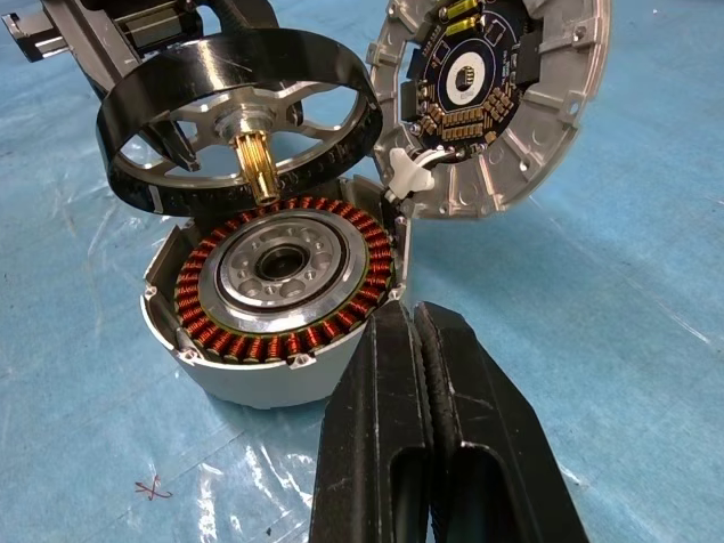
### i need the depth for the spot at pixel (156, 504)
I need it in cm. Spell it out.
fourteen centimetres

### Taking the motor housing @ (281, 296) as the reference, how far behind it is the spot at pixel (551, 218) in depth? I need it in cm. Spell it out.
five centimetres

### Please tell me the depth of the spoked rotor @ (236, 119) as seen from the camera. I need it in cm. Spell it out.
twelve centimetres

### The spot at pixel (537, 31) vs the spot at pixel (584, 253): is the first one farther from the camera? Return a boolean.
false

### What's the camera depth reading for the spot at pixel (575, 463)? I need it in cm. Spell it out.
fourteen centimetres

